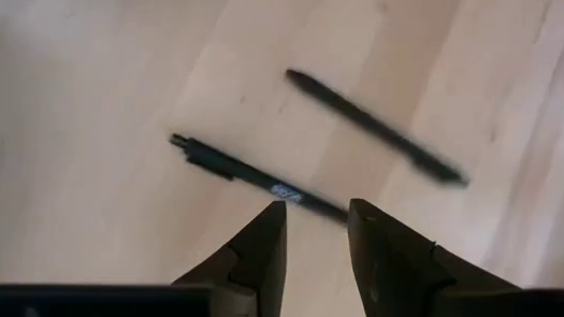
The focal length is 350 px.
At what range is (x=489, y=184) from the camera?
254 millimetres

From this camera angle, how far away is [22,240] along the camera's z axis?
0.604ft

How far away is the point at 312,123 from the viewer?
22.2cm

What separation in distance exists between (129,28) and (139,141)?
6.5 centimetres

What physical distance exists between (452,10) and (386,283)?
0.241m

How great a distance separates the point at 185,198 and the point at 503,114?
0.767 feet

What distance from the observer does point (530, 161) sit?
263 mm

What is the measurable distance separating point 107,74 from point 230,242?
0.532ft

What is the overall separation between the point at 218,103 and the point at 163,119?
0.109ft

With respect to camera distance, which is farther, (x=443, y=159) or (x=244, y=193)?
(x=443, y=159)

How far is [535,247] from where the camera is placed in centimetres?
26.3

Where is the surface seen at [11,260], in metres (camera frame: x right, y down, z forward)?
(-0.145, 0.055, 0.183)

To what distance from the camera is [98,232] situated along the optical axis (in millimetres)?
193

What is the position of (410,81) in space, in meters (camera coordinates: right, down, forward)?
(0.088, -0.053, 0.239)

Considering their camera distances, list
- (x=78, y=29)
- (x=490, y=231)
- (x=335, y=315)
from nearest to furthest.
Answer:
(x=78, y=29) → (x=335, y=315) → (x=490, y=231)

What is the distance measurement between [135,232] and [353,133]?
146 millimetres

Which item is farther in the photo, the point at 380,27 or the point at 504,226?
the point at 504,226

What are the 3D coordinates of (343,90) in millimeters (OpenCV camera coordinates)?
(40, -44, 227)

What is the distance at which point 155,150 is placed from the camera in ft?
0.656

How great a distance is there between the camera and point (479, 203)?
0.252 meters

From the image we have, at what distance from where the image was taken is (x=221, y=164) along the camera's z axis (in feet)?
0.672

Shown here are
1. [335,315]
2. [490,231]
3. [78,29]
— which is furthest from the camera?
[490,231]

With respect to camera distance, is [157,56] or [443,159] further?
[443,159]
